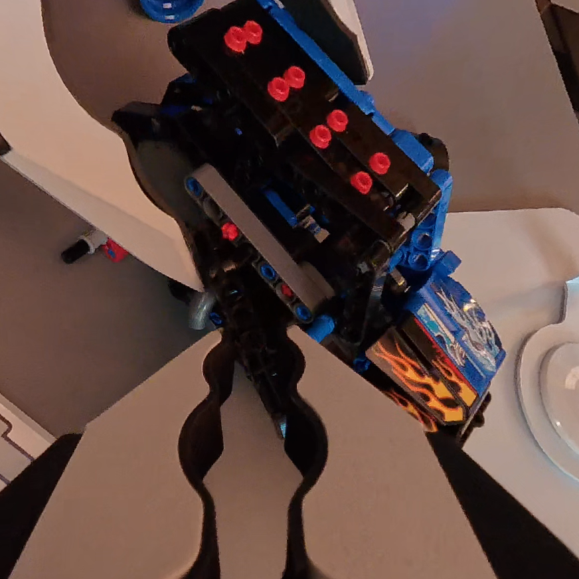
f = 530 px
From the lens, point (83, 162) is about 12.9 centimetres away.
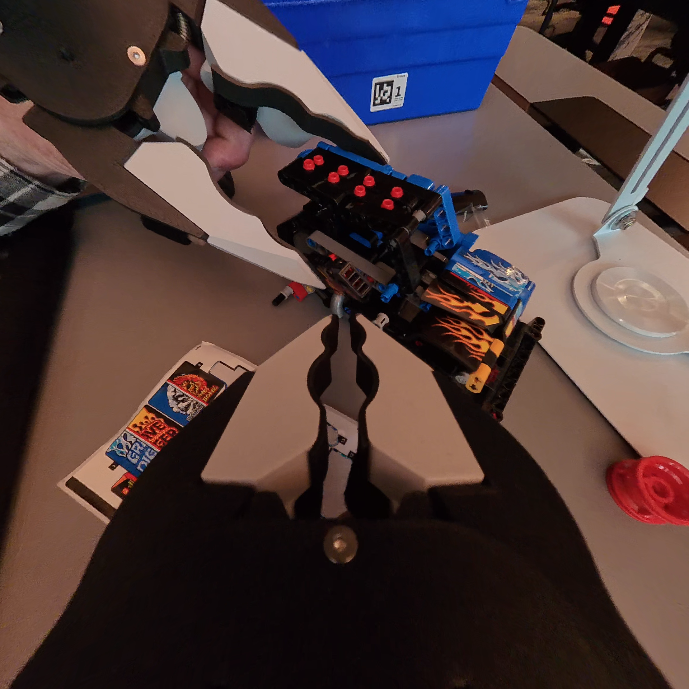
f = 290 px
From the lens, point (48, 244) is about 22.3 centimetres away.
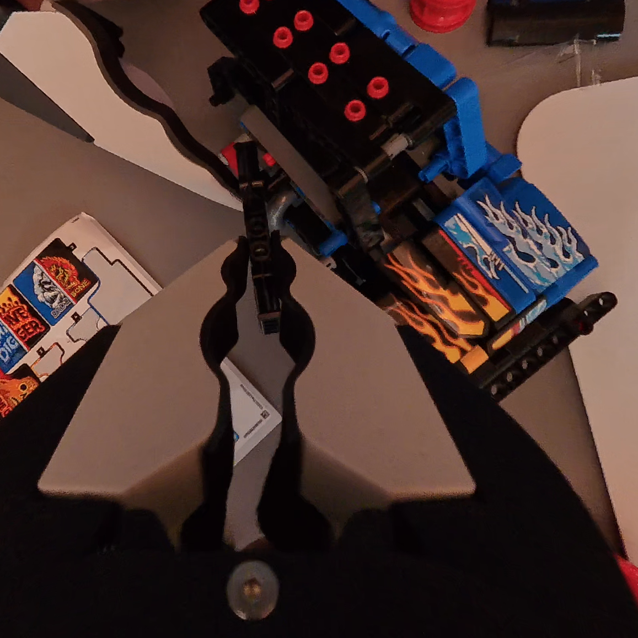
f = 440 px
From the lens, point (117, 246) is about 20.7 centimetres away.
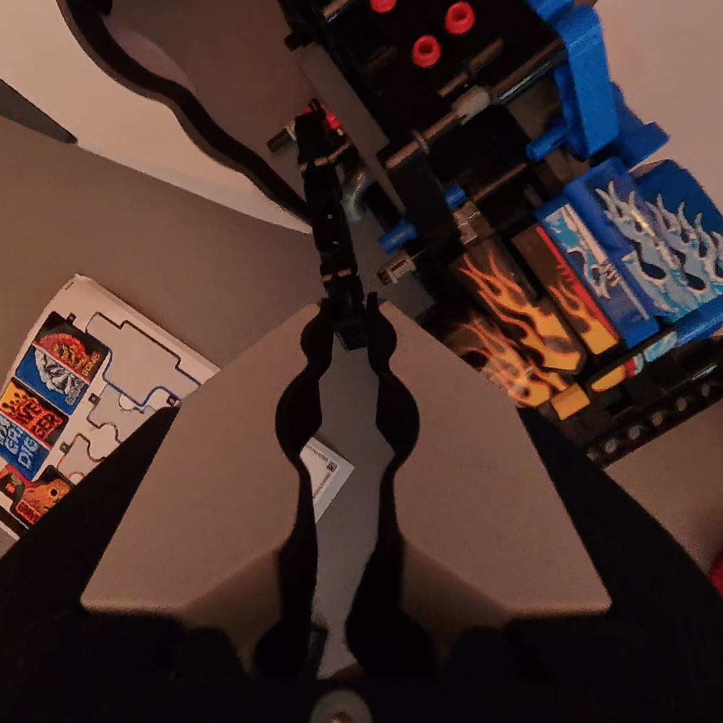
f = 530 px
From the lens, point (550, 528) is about 7.4 centimetres away.
